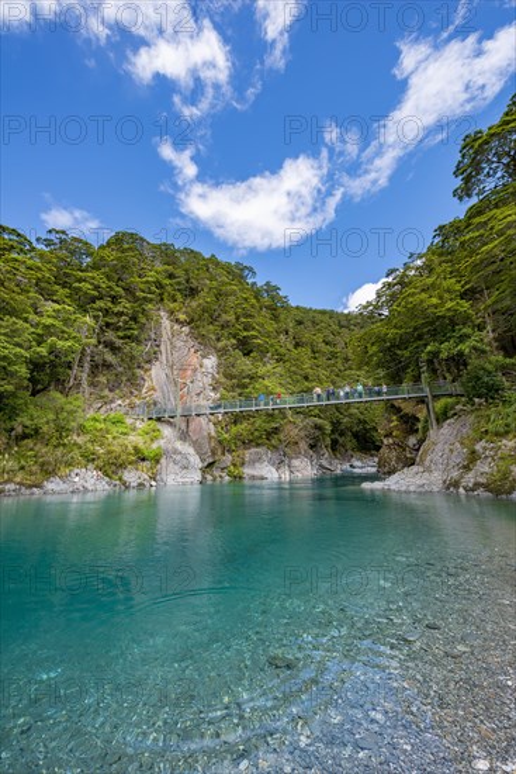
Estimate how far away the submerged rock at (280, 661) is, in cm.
306.6
